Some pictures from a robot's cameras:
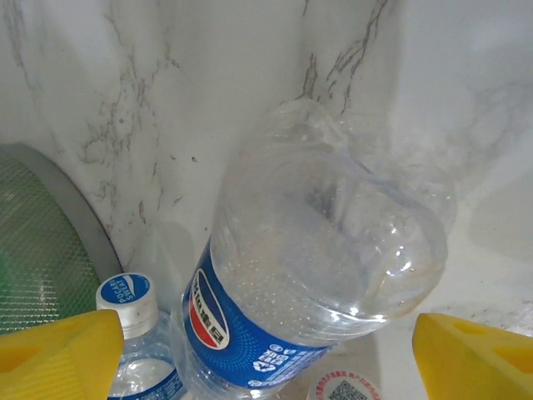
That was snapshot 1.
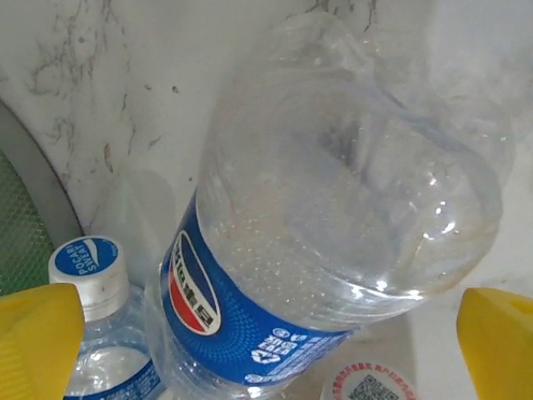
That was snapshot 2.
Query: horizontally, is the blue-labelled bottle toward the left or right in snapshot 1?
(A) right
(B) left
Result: (B) left
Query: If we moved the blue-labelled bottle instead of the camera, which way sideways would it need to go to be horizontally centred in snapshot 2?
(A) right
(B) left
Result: (A) right
